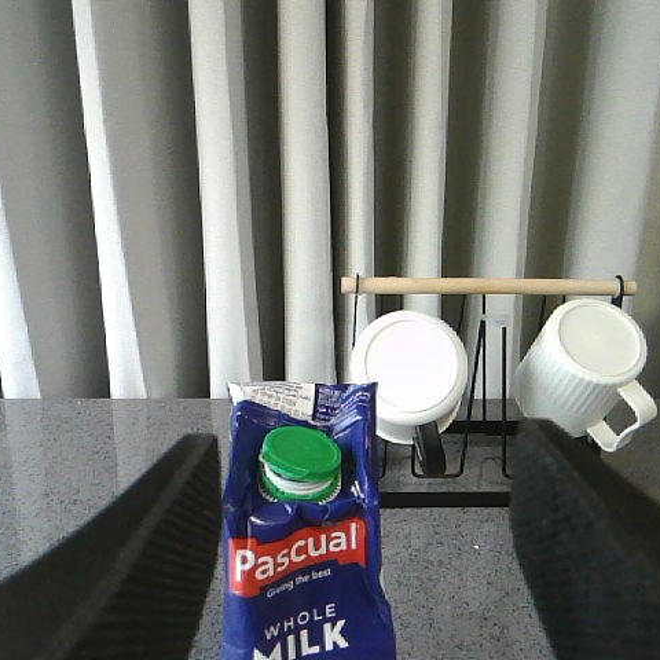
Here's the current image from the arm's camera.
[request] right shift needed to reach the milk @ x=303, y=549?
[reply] No
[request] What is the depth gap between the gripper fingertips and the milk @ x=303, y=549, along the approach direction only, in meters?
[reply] 0.101
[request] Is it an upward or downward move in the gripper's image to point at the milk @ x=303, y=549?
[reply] down
